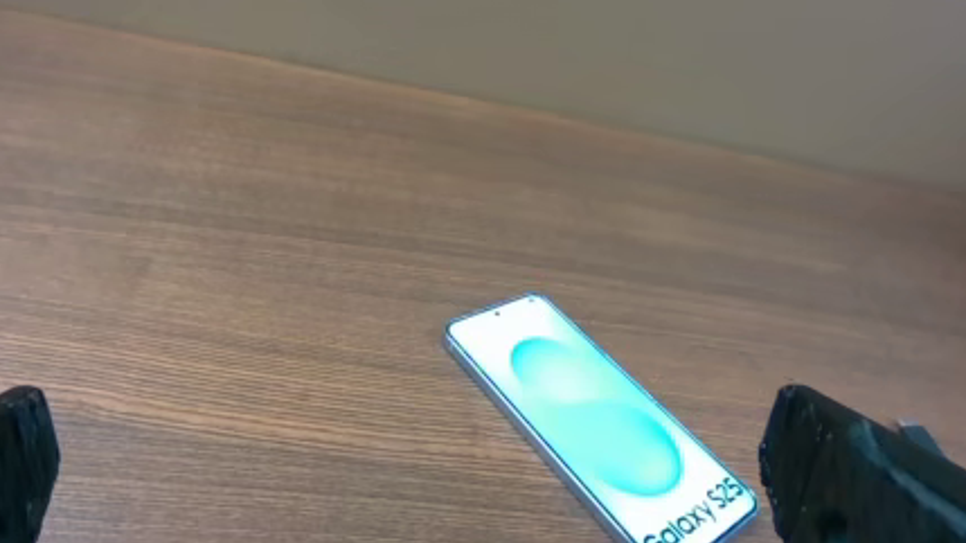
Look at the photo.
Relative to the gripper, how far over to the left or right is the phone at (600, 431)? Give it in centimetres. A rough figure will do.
Right: 8 centimetres.

